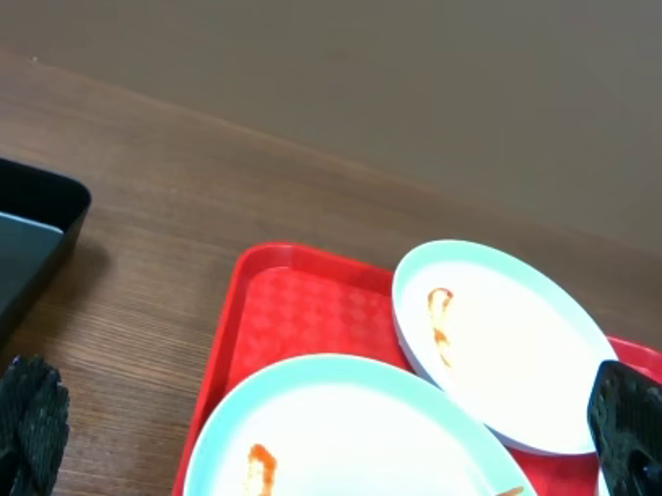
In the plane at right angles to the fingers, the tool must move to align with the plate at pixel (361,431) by 20 mm to the right and 175 mm down.
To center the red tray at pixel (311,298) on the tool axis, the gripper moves 12 mm to the left and 158 mm down.
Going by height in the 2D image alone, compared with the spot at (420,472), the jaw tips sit higher.
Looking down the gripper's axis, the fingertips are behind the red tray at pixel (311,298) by 245 mm.
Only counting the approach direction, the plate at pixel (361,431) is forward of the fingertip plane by 142 mm.
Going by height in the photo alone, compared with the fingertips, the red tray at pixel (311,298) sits higher.
